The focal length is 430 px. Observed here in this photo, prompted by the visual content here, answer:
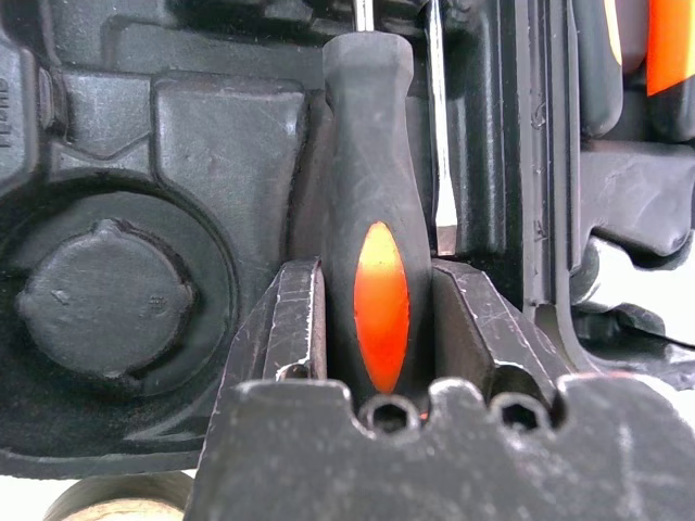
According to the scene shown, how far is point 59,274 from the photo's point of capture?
8.8 centimetres

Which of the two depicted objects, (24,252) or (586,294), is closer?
(24,252)

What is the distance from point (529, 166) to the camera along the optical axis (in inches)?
4.49

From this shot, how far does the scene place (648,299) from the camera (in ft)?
0.46

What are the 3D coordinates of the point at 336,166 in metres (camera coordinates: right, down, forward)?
(-0.001, -0.019, 0.089)

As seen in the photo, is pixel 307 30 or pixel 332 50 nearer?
pixel 332 50

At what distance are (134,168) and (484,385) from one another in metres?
0.08

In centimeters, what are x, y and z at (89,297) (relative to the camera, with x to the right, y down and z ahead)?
(-5.3, 0.8, 8.9)

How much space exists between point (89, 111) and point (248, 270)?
0.160 ft

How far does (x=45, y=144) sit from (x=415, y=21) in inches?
3.85

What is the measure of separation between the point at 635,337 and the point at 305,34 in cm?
14.0

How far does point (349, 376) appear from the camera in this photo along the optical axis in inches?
3.16

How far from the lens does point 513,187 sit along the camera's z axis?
0.375ft

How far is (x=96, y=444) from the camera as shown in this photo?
0.281 feet

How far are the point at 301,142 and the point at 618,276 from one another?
0.11m

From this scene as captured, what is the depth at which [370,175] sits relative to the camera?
85 mm

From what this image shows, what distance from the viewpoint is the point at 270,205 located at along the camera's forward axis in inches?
3.91

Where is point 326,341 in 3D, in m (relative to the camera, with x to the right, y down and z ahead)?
(-0.003, 0.016, 0.083)

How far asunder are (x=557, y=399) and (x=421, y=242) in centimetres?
4.1

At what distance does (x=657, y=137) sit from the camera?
0.14 metres
